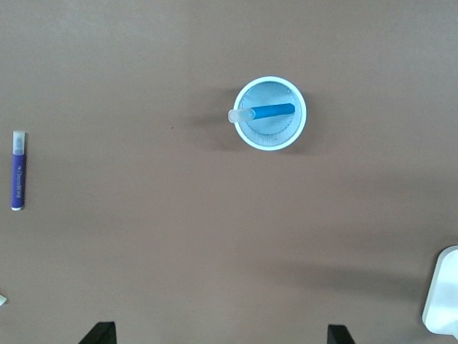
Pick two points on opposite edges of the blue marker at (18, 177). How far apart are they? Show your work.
Real size ≈ 13.0 cm
Opposite edges: (17, 210), (20, 131)
Size in pixels = √((20 − 17)² + (210 − 131)²) = 79 px
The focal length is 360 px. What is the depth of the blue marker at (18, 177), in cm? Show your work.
Distance from the camera = focal length × real size / size in pixels = 360 × 13.0 / 79 = 59.2 cm
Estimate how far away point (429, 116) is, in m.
0.529
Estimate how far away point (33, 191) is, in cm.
58.8
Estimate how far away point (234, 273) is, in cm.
62.6
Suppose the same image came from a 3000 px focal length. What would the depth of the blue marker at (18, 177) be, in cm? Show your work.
Distance from the camera = focal length × real size / size in pixels = 3000 × 13.0 / 79 = 493.7 cm
